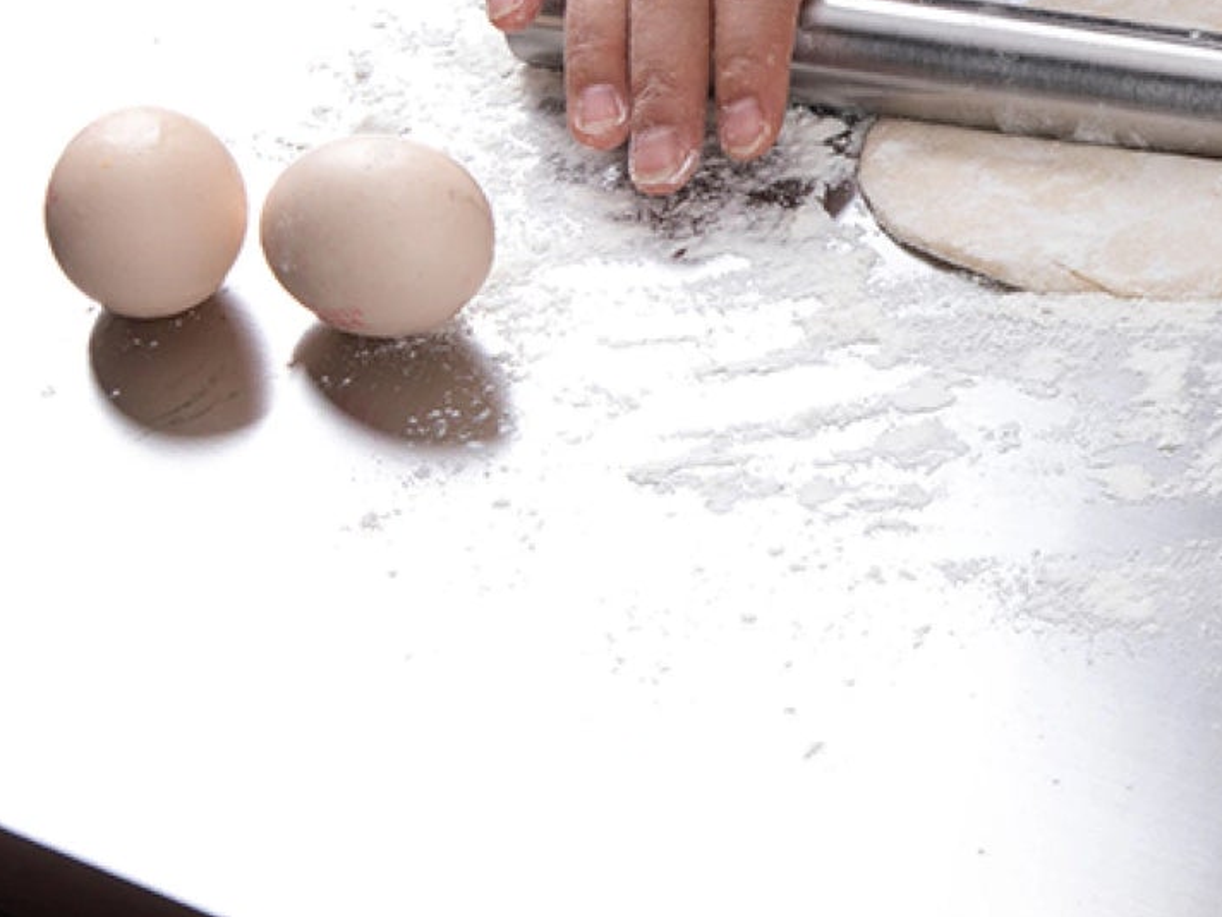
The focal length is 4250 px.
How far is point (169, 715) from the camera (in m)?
0.90
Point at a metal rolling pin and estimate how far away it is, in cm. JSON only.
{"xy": [1083, 79], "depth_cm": 104.9}
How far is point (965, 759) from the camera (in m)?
0.89
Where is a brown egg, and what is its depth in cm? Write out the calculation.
Pixel: (378, 234)
Edge pixels: (258, 215), (490, 256)
Apparent size = sqrt((490 - 258)^2 + (256 - 215)^2) = 236 px
Actual size ≈ 5.4 cm
Depth = focal length * actual size / apparent size = 4250 * 5.4 / 236 = 97.2 cm
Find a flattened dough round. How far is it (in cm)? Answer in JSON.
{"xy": [1119, 189], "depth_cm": 104.3}
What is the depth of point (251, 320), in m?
1.00
